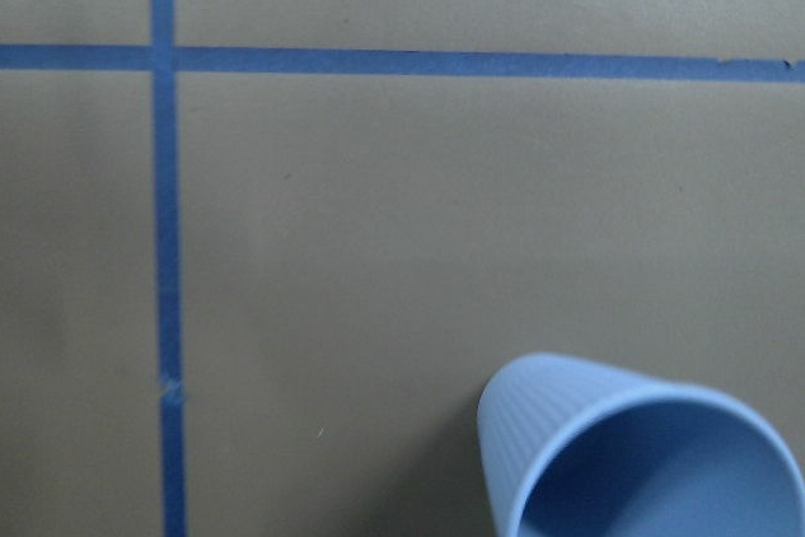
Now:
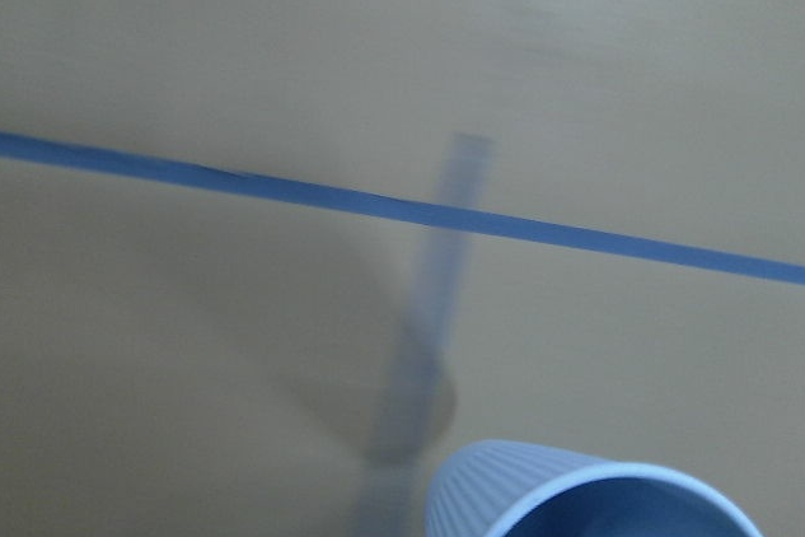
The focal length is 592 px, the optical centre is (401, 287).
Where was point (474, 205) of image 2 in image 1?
out of view
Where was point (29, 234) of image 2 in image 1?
[652, 148]
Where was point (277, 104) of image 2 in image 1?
out of view
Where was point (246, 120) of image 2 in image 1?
out of view
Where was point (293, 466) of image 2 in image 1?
out of view
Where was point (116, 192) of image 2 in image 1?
[720, 100]
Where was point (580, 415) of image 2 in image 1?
out of view
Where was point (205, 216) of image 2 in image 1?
[795, 112]
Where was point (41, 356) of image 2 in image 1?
[668, 258]
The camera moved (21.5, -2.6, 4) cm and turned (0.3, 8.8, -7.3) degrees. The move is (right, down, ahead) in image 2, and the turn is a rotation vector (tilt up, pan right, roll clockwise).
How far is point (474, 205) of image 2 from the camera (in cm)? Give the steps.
Match in image 1: out of view, so can't triangulate
Estimated depth ≈ 25.8 cm
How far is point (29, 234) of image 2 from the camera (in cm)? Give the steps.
Match in image 1: (652, 148)
Lens distortion: small
Corrected for the turn = (652, 148) rotated by (-0.3, -8.8, 7.3) degrees = (565, 184)
Disparity in x = 565 - 29 = 536 px
Pixels from centre = 565 - 401 = 164 px
Depth = (focal length × move right - pixels from centre × move ahead) / disparity = (592 × 21.5 - 164 × 4) / 536 = (12728 - 656) / 536 = 12072 / 536 = 22.5 cm
